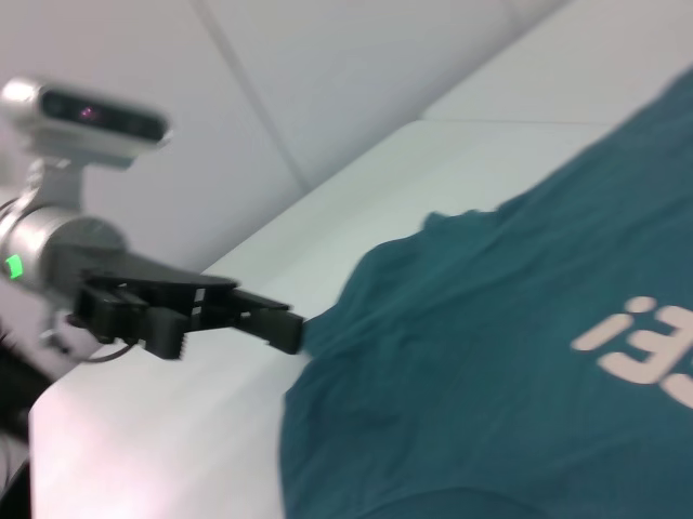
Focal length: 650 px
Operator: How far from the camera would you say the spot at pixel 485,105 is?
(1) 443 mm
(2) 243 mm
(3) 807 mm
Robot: 3
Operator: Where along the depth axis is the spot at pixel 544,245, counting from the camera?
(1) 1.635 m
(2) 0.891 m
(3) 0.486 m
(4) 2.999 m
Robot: 3
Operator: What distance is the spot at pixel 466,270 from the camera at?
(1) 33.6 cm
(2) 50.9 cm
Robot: 2
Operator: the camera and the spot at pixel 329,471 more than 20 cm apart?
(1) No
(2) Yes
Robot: 2
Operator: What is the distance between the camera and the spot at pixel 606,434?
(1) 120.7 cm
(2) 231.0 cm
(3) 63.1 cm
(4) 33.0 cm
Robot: 4
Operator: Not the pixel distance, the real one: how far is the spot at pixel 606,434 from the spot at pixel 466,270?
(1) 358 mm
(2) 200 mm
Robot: 2
